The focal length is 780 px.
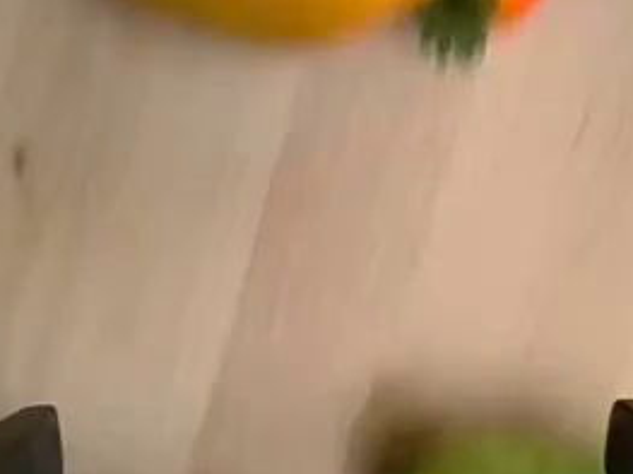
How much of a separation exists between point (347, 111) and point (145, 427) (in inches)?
4.13

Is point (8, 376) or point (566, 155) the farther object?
point (566, 155)

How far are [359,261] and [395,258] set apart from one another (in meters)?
0.011

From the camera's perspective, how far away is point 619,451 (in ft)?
0.317

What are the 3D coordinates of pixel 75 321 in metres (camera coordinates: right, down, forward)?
(-0.066, 0.023, 0.208)

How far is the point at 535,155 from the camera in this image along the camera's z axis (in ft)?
0.767

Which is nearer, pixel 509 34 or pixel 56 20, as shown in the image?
pixel 56 20

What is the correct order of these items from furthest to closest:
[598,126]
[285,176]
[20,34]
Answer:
[598,126], [285,176], [20,34]

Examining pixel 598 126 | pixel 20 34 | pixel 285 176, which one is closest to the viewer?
pixel 20 34

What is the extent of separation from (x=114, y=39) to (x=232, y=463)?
12.3cm

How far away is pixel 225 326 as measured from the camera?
219 millimetres

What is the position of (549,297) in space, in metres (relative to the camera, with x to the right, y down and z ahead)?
(0.070, 0.019, 0.244)

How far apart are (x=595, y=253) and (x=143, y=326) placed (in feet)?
0.449

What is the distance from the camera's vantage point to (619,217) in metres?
0.245

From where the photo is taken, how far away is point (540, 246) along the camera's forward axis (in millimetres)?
240

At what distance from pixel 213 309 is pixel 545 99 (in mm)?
110

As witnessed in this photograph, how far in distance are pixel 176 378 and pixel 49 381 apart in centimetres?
3.5

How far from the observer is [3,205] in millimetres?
198

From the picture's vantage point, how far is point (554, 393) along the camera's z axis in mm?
251

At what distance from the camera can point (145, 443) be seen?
0.721 feet

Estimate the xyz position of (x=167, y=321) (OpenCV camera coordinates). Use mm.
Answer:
(-42, 23, 215)

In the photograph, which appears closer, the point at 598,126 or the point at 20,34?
the point at 20,34

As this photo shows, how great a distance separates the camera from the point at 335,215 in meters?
0.222
